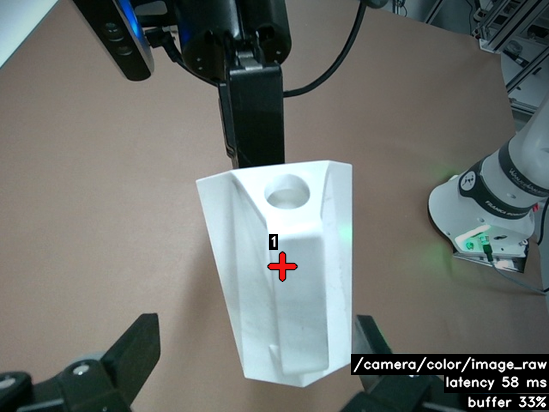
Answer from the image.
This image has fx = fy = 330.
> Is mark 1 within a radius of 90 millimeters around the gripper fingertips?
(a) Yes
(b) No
(a)
